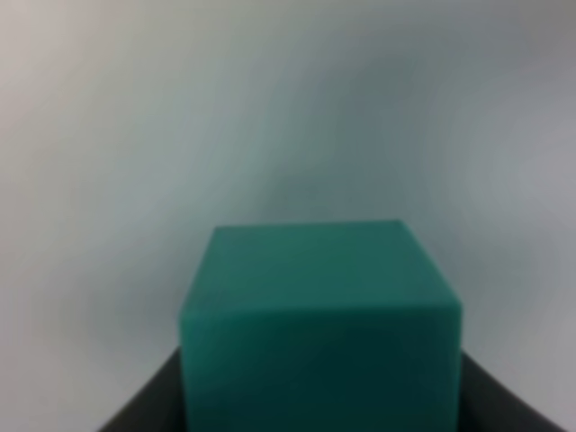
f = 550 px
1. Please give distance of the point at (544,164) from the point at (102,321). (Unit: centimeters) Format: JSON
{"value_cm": 15.4}
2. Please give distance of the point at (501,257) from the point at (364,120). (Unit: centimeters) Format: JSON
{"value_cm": 7.5}
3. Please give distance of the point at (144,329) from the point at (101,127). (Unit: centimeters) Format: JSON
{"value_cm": 6.4}
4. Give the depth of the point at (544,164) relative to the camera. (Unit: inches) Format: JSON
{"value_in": 7.4}
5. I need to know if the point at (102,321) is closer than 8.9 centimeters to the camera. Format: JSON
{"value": false}
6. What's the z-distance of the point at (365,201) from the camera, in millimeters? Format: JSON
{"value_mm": 177}
